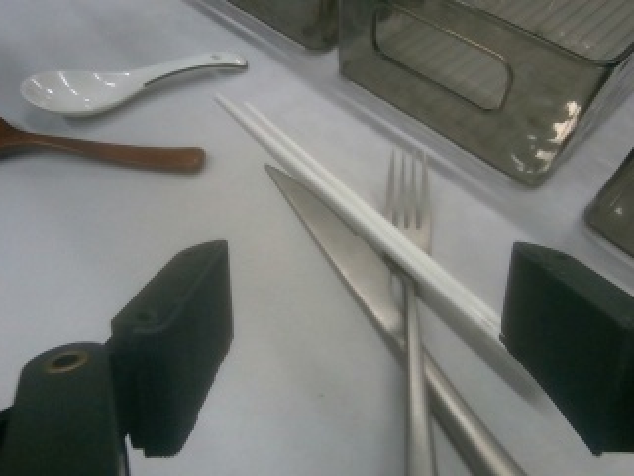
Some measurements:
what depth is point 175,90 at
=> Roughly 28.5 centimeters.
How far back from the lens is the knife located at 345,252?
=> 20.9 centimeters, roughly.
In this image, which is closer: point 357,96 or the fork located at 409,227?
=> Should be the fork located at 409,227.
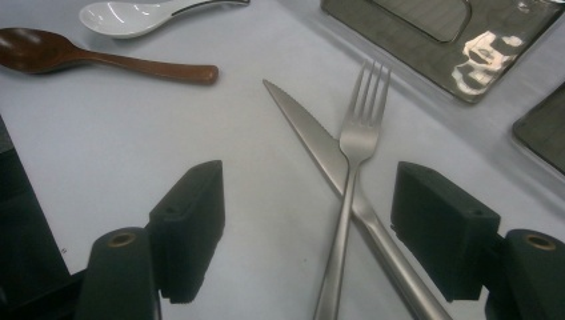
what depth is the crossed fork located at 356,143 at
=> Roughly 18.7 centimeters.
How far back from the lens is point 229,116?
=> 20.2 centimeters, roughly.
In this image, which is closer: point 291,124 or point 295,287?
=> Should be point 295,287.
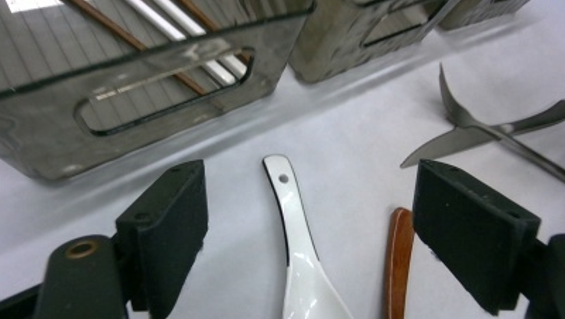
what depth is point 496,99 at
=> Roughly 28.7 centimeters.
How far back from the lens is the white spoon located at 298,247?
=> 17.7 centimeters, roughly.
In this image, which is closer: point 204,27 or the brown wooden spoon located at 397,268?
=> Should be the brown wooden spoon located at 397,268.
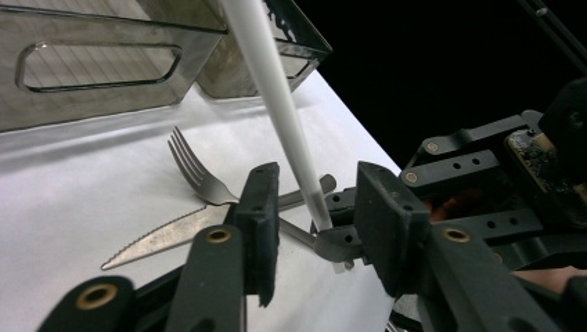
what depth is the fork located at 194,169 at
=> Roughly 21.2 centimeters.
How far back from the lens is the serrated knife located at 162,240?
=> 17.4 centimeters, roughly.
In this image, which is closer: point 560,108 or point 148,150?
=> Should be point 560,108.
